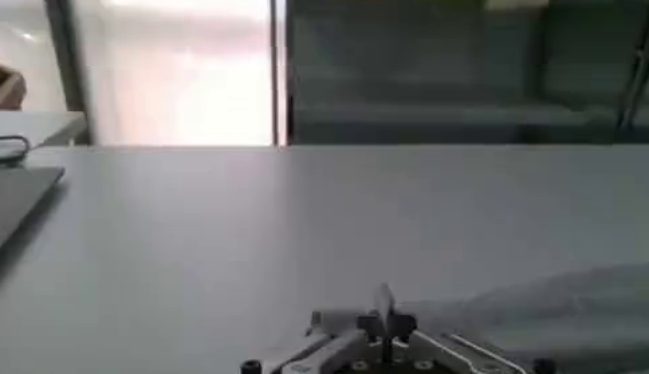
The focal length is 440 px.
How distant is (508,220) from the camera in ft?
1.40

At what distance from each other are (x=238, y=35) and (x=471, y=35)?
818 mm

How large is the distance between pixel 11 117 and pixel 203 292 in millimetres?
594

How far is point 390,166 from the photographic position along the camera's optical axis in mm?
565

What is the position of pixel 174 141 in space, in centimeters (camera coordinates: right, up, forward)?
(-56.4, 17.0, 173.8)

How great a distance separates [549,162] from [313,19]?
3.383 feet

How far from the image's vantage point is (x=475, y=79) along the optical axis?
5.240 ft

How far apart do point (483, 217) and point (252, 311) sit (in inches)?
10.12

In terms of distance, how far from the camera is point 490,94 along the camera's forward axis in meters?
1.46

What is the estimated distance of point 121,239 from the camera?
37.3 centimetres

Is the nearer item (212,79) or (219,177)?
(219,177)

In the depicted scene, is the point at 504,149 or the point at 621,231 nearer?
the point at 621,231

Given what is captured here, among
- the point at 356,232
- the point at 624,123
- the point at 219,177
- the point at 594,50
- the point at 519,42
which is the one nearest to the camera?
the point at 356,232

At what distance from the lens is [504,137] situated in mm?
1661

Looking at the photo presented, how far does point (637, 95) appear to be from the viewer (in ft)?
3.88

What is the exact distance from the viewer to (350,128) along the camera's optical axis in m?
1.54

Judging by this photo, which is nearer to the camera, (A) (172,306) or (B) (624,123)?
(A) (172,306)

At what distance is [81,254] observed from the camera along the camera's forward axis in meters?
0.35

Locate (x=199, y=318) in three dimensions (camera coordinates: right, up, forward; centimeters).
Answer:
(-7.8, -8.2, 27.8)

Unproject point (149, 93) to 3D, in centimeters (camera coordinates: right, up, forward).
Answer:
(-62.9, 33.7, 166.9)

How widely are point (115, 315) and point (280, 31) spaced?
880 mm

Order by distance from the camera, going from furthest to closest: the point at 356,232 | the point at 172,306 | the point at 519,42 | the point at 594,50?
the point at 519,42, the point at 594,50, the point at 356,232, the point at 172,306

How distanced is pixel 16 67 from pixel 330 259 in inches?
67.69
